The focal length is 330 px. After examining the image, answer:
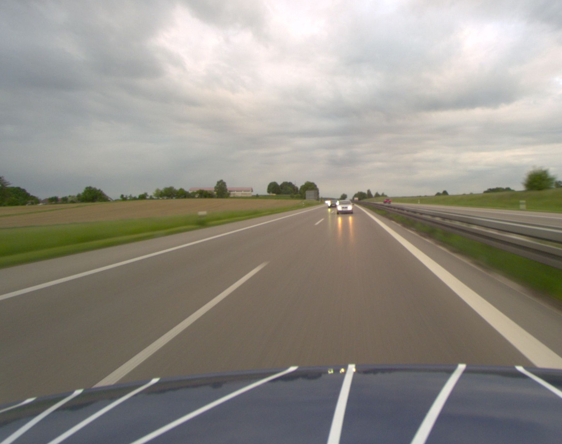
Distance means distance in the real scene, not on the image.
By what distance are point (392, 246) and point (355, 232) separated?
14.6 ft

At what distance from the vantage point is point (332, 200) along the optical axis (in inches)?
2343

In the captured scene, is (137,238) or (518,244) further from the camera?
(137,238)

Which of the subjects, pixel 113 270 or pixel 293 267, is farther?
pixel 113 270

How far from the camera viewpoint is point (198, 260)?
33.6 ft

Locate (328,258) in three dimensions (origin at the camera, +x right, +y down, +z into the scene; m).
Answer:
(1.41, 1.02, 9.06)

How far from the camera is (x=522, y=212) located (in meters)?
27.2

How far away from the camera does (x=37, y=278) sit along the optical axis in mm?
9341

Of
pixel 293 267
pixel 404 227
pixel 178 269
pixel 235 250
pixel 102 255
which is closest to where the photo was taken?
pixel 293 267

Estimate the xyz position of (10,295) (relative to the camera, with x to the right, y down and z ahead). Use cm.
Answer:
(-499, 138, 772)

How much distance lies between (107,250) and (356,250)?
9.33 meters

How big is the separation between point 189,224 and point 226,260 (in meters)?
15.5

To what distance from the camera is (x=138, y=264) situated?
33.8 feet

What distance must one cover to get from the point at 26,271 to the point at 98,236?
19.9 feet

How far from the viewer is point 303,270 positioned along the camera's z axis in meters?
7.83

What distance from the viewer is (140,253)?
41.4ft

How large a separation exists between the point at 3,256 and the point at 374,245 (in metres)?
11.9

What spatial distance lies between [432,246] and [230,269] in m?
6.17

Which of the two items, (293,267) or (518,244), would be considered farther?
(518,244)

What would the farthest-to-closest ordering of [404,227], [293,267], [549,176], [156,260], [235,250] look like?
[549,176] > [404,227] > [235,250] > [156,260] > [293,267]

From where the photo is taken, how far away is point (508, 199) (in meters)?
42.8

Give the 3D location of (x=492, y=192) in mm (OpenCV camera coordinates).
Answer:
(43647, -5922, 59233)

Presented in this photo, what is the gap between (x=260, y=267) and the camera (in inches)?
339
